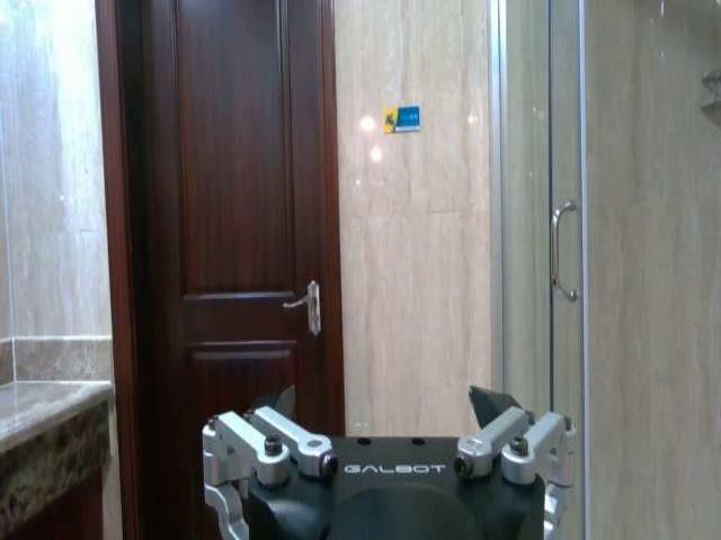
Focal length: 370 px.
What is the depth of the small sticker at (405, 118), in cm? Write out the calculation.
Physical size ≈ 13.2 cm
Edges: (383, 120), (421, 118)
Apparent size = sqrt((421 - 383)^2 + (120 - 118)^2) = 38 px
Distance = focal length * physical size / apparent size = 370 * 13.2 / 38 = 128.5 cm
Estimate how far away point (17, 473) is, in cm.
100.5
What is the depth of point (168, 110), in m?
1.410
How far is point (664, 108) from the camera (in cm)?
119.7
